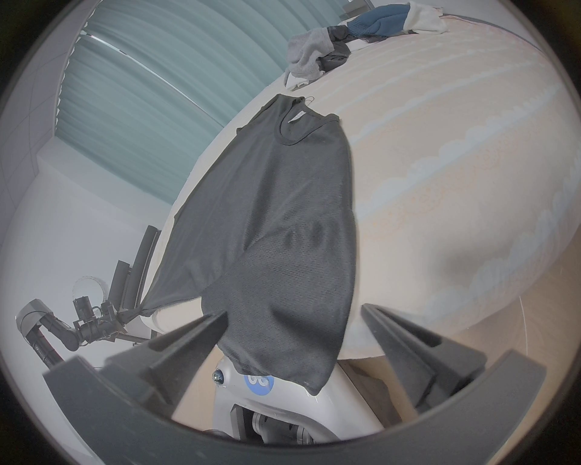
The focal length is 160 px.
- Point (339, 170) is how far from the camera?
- About 12.4 cm.
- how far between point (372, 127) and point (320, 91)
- Estimated: 20.4 cm.
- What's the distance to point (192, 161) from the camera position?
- 165.7 cm.
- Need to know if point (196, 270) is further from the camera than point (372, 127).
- yes
